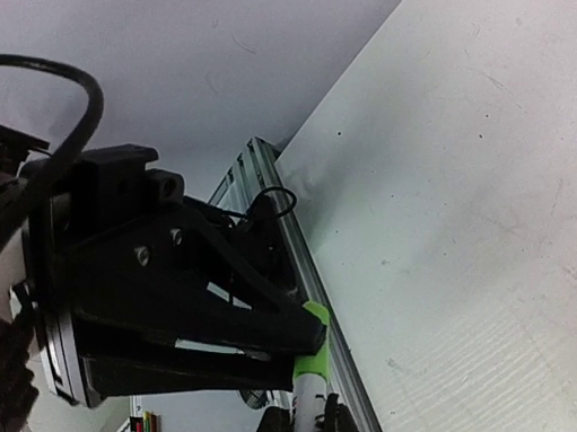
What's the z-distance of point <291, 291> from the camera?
38.9 cm
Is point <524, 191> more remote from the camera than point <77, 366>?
yes
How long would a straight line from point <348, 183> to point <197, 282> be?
27.1 cm
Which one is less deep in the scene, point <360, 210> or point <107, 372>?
point <107, 372>
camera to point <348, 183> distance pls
39.1 cm
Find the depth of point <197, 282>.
14.4 cm
